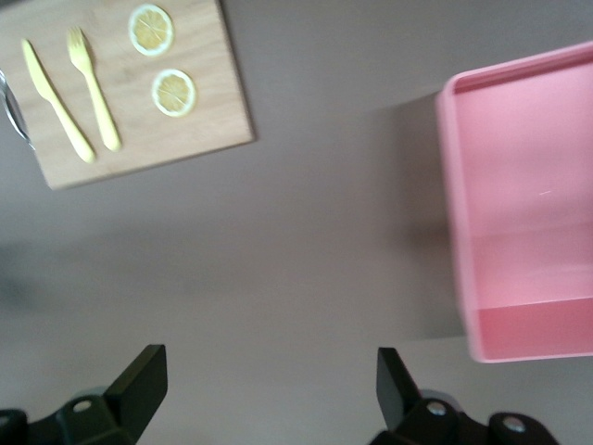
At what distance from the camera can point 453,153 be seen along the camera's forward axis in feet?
1.245

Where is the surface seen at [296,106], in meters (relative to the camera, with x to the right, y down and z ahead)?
(-0.004, -0.153, 0.464)

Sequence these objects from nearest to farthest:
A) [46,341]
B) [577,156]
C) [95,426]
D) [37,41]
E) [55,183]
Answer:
[95,426], [577,156], [37,41], [55,183], [46,341]

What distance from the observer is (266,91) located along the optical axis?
1.526 ft

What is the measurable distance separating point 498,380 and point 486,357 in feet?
0.520

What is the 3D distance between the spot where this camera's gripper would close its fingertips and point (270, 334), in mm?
423

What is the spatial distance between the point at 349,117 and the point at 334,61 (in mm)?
70

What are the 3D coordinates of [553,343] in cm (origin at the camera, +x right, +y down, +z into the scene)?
(29.4, 13.8, 40.9)

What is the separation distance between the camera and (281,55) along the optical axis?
449mm

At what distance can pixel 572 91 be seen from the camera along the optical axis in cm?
40.8

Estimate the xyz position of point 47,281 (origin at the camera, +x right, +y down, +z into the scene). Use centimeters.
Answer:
(-43.5, 9.9, 61.5)

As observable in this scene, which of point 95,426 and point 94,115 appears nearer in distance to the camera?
point 95,426

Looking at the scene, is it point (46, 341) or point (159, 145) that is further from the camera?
point (46, 341)

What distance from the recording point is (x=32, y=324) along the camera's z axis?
64.9 centimetres

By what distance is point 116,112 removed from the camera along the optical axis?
496mm

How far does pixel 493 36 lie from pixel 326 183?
0.257m

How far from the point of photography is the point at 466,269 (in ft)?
1.330

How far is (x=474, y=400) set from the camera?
54.1 cm

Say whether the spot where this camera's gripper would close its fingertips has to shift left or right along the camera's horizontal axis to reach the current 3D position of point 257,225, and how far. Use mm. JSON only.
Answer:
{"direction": "left", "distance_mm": 50}

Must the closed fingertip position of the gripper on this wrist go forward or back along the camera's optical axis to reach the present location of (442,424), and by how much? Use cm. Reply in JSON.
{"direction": "back", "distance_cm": 6.7}

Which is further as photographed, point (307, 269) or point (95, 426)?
point (307, 269)

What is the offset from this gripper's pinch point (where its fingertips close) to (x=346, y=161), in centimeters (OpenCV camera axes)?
(7.4, -14.2, 31.0)

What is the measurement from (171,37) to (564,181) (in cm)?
52.3

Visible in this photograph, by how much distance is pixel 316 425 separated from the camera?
0.605 m

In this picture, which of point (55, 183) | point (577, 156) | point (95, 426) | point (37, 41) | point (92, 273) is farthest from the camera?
point (92, 273)

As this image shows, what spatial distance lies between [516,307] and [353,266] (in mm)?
228

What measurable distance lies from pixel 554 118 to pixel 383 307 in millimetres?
322
